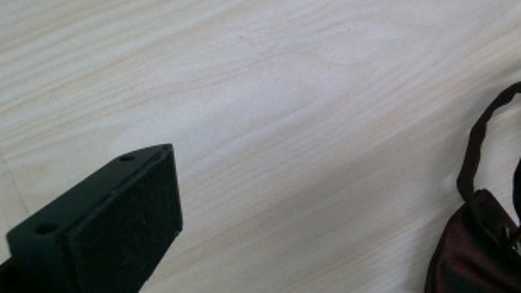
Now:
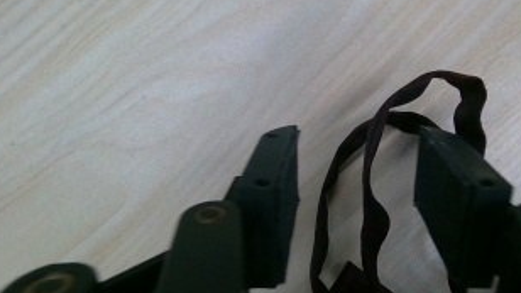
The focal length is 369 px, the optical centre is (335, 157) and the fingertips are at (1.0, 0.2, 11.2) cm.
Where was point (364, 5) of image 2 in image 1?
out of view
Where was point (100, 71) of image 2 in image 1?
[321, 4]
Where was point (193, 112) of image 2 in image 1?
[383, 49]
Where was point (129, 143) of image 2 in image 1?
[329, 58]
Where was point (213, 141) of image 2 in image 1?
[394, 73]
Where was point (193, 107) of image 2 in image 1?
[384, 46]
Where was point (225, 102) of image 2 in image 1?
[409, 48]
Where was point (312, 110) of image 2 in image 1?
[471, 71]
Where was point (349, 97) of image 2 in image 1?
[501, 68]
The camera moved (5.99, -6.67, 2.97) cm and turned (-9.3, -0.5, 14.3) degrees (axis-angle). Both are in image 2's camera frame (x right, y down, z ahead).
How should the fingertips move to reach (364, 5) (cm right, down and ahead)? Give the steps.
Same point in image 1: out of view, so can't triangulate
Estimated depth ≈ 13.5 cm
Right of the camera = (x - centre x) × depth / focal length = (364 - 335) × 13.5 / 369 = 1.1 cm
Down from the camera = (y - centre y) × depth / focal length = (5 - 157) × 13.5 / 369 = -5.6 cm
Offset = (right, down, depth) - fingertips = (1.1, -5.6, 13.5) - (1.0, 0.2, 11.2) = (0.1, -5.8, 2.3) cm
Between the fingers? no
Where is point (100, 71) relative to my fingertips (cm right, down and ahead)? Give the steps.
Same point in image 1: (321, 4)
Lens distortion: small
Without the rotation = (321, 4) rotated by (9.3, 0.5, -14.3) degrees = (275, -62)
Disparity in x = 275 - 100 = 175 px
Pixels from centre = 275 - 335 = -60 px
Depth = (focal length × move right - pixels from centre × move ahead) / disparity = (369 × 5.99 - (-60) × 2.97) / 175 = (2210.31 - (-178.2)) / 175 = 2388.51 / 175 = 13.6 cm
Right of the camera = (x - centre x) × depth / focal length = (100 - 335) × 13.6 / 369 = -8.7 cm
Down from the camera = (y - centre y) × depth / focal length = (71 - 157) × 13.6 / 369 = -3.2 cm
Offset = (right, down, depth) - fingertips = (-8.7, -3.2, 13.6) - (1.0, 0.2, 11.2) = (-9.7, -3.4, 2.4) cm
Between the fingers? no
